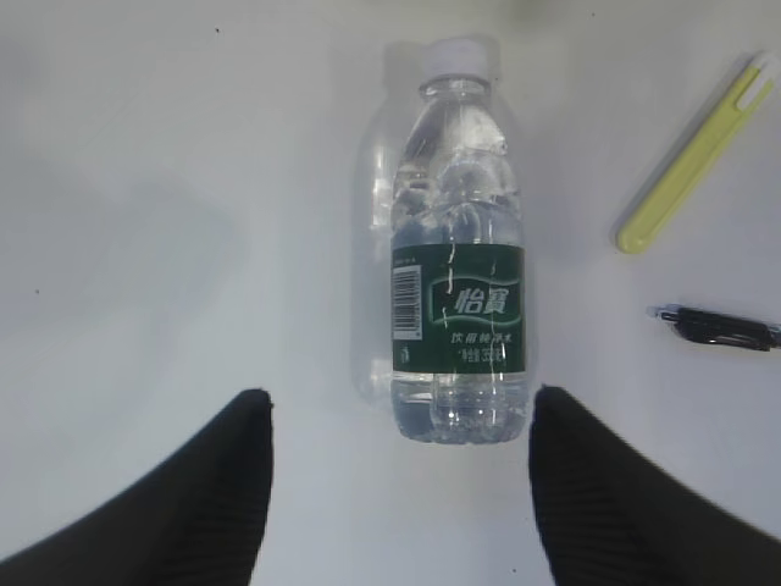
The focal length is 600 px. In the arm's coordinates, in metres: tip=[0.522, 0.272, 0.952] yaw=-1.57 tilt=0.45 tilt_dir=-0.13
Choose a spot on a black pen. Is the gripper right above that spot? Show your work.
Black pen: at (701, 326)
Where the gripper would land: (373, 365)
Error right in the image ~ 0.163 m
Error up in the image ~ 0.022 m
Image right, in the arm's axes = (cos(yaw), sin(yaw)) = (cos(-1.57), sin(-1.57)) = (0.001, -1.000)
Image up, in the arm's axes = (-sin(yaw), cos(yaw)) = (1.000, 0.001)
Move = error right * image right + error up * image up = 0.163 * (0.001, -1.000) + 0.022 * (1.000, 0.001) = (0.022, -0.163) m
New position = tip + move = (0.522, 0.272) + (0.022, -0.163) = (0.544, 0.109) m
Length of the move = sqrt(0.022**2 + (-0.163)**2) = 0.164 m
Lined up (within 0.02 m)? 0.164 >= 0.02, so no
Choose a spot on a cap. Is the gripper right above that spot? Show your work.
Cap: at (452, 55)
Where the gripper would land: (373, 365)
Error right in the image ~ 0.031 m
Error up in the image ~ 0.142 m
Image right, in the arm's axes = (cos(yaw), sin(yaw)) = (cos(-1.57), sin(-1.57)) = (0.001, -1.000)
Image up, in the arm's axes = (-sin(yaw), cos(yaw)) = (1.000, 0.001)
Move = error right * image right + error up * image up = 0.031 * (0.001, -1.000) + 0.142 * (1.000, 0.001) = (0.142, -0.031) m
New position = tip + move = (0.522, 0.272) + (0.142, -0.031) = (0.664, 0.241) m
Length of the move = sqrt(0.142**2 + (-0.031)**2) = 0.145 m
Lined up (within 0.02 m)? 0.145 >= 0.02, so no
